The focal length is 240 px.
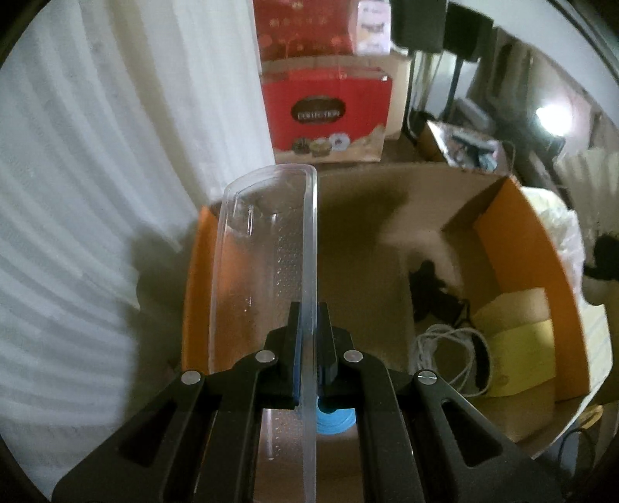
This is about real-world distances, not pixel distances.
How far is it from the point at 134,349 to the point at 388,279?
342 millimetres

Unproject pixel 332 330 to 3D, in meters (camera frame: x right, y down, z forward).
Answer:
(0.010, 0.033, 0.093)

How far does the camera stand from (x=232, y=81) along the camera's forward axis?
0.251 meters

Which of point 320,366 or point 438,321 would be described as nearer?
point 320,366

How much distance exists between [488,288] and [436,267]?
0.231 feet

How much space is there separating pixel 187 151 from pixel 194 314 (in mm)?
145

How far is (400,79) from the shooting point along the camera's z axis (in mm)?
451

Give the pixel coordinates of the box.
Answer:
(534, 240)

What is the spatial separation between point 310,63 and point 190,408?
1.899 feet

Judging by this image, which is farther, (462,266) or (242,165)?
(242,165)

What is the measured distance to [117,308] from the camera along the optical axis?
8.19 inches

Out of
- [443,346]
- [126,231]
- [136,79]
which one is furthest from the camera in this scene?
[126,231]

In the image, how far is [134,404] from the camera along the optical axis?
237mm

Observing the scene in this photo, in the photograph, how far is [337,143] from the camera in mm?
527

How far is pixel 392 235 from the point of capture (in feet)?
0.804

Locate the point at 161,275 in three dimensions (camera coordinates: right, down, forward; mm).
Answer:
(-200, 35, 282)

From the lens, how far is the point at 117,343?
0.216 metres

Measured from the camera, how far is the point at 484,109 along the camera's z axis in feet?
2.185

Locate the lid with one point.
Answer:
(267, 252)
